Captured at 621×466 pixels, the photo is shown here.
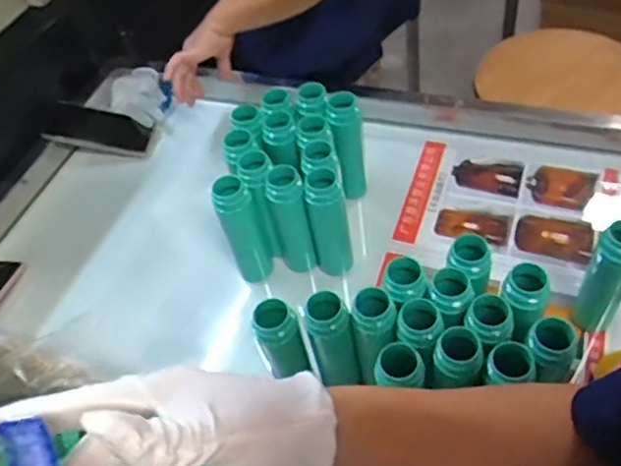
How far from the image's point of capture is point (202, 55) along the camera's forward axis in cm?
99.6

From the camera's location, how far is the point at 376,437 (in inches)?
12.01

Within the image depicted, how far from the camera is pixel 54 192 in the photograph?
105.5cm

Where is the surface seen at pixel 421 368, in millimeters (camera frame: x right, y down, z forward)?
(101, 124, 552)

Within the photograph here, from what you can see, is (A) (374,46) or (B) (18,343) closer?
(B) (18,343)

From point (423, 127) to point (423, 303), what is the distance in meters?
0.505

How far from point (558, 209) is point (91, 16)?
922mm

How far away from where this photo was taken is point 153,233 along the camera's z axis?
1180mm

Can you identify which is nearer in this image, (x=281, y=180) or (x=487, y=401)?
(x=487, y=401)

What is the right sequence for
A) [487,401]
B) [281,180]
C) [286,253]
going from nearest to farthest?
1. [487,401]
2. [281,180]
3. [286,253]

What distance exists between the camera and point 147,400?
0.275 metres

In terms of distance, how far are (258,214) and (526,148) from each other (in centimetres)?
46.7

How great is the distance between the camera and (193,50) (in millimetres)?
987

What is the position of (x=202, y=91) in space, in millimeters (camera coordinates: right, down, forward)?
(-190, -250, 1094)

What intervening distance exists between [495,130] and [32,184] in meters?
0.755

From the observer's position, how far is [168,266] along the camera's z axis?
1.215 m

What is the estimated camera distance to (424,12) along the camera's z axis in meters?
2.337

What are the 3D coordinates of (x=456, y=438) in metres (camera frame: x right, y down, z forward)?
(0.076, 0.107, 0.312)

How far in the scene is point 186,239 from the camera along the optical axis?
1207mm

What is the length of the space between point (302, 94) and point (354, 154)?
0.137 metres

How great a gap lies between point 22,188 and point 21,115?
114 mm

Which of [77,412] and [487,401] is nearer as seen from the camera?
[77,412]

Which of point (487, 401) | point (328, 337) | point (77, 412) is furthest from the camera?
point (328, 337)
